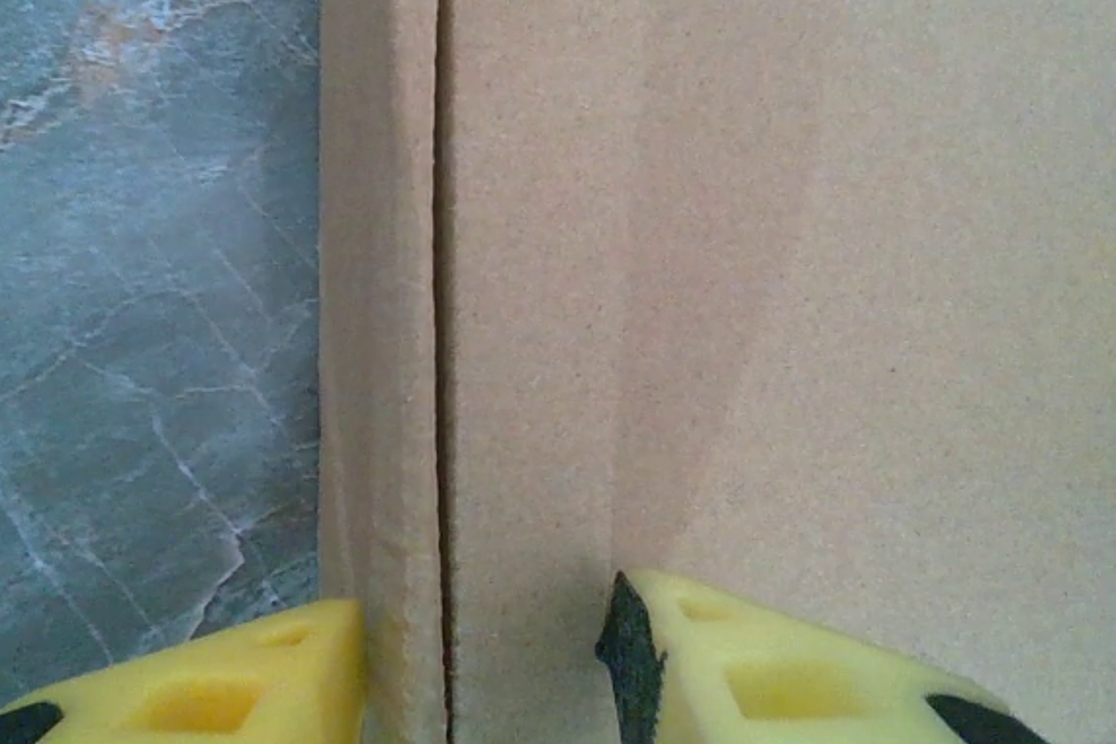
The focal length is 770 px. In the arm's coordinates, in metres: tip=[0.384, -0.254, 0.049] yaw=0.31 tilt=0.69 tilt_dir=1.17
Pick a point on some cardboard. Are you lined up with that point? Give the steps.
Cardboard: pixel (756, 304)
Where the gripper would land if lowered straight down: (489, 611)
Offset right in the image ≈ 0.044 m
Offset up in the image ≈ 0.038 m
Image right, in the arm's axes = (cos(yaw), sin(yaw)) = (cos(0.31), sin(0.31)) = (0.952, 0.305)
Image up, in the arm's axes = (-sin(yaw), cos(yaw)) = (-0.305, 0.952)
Move = offset right · image right + offset up · image up = 0.044 · (0.952, 0.305) + 0.038 · (-0.305, 0.952) = (0.030, 0.050) m
New position = tip + move = (0.384, -0.254) + (0.030, 0.050) = (0.414, -0.204) m
Length of the move = √(0.030² + 0.050²) = 0.058 m
Lined up (within 0.02 m)? 0.058 ≥ 0.02, so no
